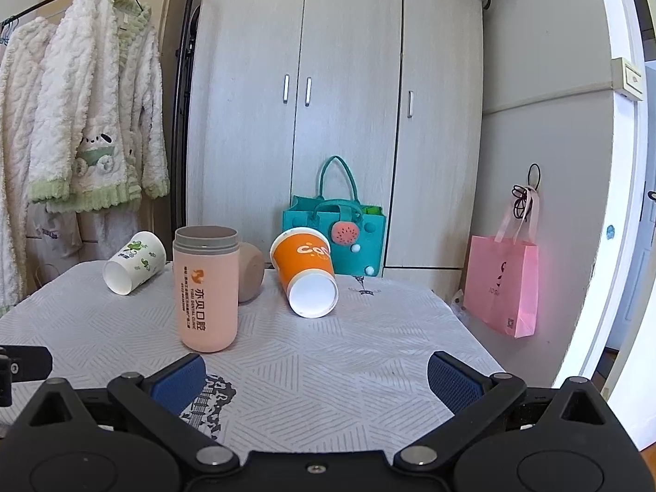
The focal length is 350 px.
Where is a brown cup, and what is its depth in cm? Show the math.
Pixel: (249, 272)
Opposite edges: (252, 244), (252, 299)
Span in pixels = 299 - 244 = 55 px
Real span ≈ 7.0 cm
Distance from the camera = focal length × real span / span in pixels = 350 × 7.0 / 55 = 44.5 cm
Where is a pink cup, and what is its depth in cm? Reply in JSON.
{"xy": [207, 289], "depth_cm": 28.7}
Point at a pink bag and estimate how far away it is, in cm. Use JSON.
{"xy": [502, 286], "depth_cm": 91.5}
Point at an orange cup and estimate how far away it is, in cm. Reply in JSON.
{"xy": [308, 272], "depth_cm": 39.7}
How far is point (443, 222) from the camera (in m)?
1.23
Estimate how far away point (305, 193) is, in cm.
112.6
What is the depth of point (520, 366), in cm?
88.8
